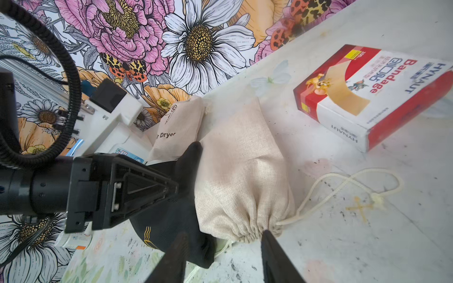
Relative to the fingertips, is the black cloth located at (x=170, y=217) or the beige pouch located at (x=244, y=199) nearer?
the beige pouch

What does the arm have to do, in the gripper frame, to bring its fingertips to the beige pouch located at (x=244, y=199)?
right by 2.4 cm / down by 4.4 cm / forward by 7.6 cm

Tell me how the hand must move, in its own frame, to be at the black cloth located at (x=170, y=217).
left by 8.2 cm / down by 11.4 cm / forward by 11.3 cm

